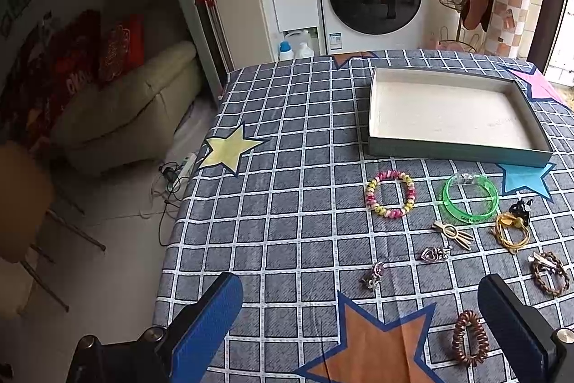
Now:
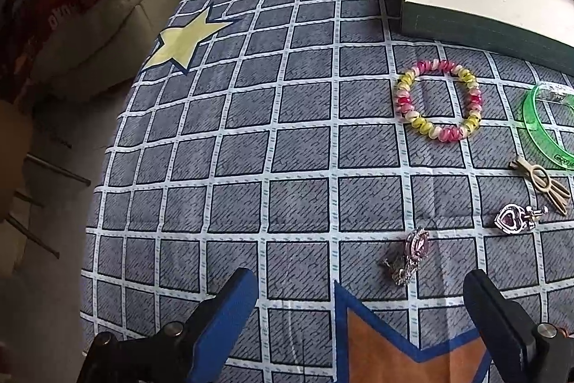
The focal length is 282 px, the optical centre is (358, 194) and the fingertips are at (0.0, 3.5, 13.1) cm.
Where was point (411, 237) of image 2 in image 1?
[375, 267]
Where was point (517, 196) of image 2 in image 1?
[435, 242]
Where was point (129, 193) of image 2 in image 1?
[203, 249]
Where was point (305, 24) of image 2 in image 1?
[312, 148]
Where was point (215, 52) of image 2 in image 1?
[255, 163]
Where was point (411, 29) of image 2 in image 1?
[375, 152]
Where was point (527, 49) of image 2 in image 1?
[449, 153]
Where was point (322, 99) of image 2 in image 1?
[326, 198]
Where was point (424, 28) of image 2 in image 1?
[383, 151]
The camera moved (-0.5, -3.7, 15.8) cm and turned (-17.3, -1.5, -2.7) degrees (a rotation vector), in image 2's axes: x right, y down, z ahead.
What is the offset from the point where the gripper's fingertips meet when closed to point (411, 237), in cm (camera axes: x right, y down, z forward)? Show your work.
Match in image 1: (375, 267)
Lens distortion: small
With the camera's turn undone = (375, 267) rotated by (17.3, 1.5, 2.7) degrees = (380, 181)
Parallax in y = 181 - 237 = -56 px
Pixels from centre = 181 - 194 = -13 px
Depth = (focal length × move down - pixels from centre × move ahead) / parallax = (282 × (-3.7) - (-13) × 15.8) / (-56) = (-1043.4 - (-205.4)) / (-56) = -838 / (-56) = 15.0 cm
Right of the camera = (x - centre x) × depth / focal length = (411 - 358) × 15.0 / 282 = 2.8 cm
Down from the camera = (y - centre y) × depth / focal length = (237 - 194) × 15.0 / 282 = 2.3 cm
Offset = (right, down, depth) - fingertips = (2.8, 2.3, 15.0) - (0.0, 3.5, 13.1) = (2.8, -1.2, 1.9) cm
Between the fingers? no
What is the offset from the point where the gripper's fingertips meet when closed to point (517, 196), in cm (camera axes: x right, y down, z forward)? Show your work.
Match in image 1: (435, 242)
Lens distortion: too large to triangulate
Depth ≈ 16.1 cm
Right of the camera ≈ 10.2 cm
Down from the camera ≈ 0.1 cm
Offset = (right, down, depth) - fingertips = (10.2, 0.1, 16.1) - (0.0, 3.5, 13.1) = (10.2, -3.4, 3.0) cm
Between the fingers? no
